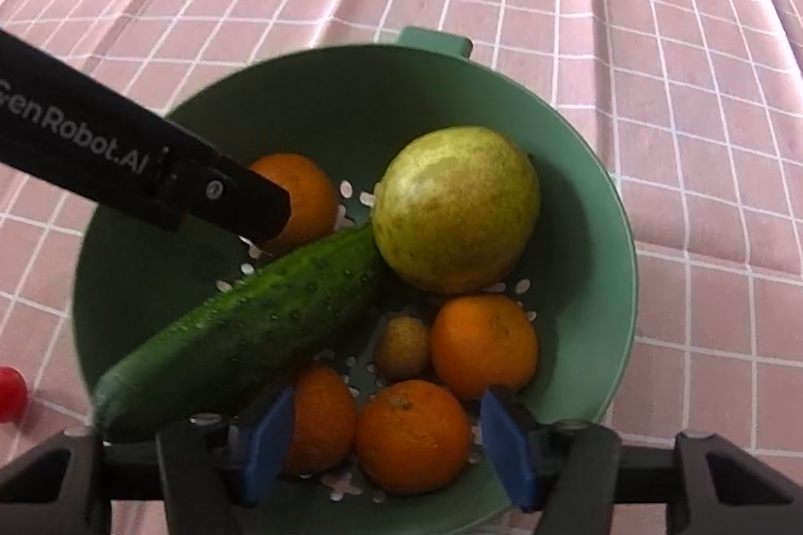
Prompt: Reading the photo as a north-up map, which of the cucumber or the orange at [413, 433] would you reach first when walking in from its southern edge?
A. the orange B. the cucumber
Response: A.

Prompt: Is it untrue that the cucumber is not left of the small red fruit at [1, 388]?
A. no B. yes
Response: A.

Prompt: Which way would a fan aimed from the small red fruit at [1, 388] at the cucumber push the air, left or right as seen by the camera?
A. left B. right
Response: B.

